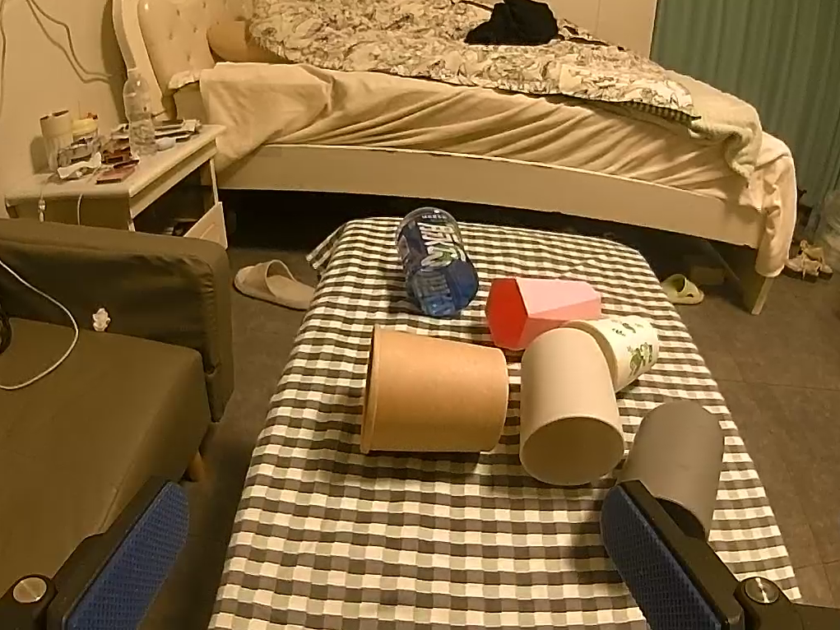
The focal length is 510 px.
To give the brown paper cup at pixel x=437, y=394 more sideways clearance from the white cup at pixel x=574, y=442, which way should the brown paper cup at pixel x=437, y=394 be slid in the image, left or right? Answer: left
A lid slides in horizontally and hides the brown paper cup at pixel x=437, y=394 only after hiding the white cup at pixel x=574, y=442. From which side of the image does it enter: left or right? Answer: right
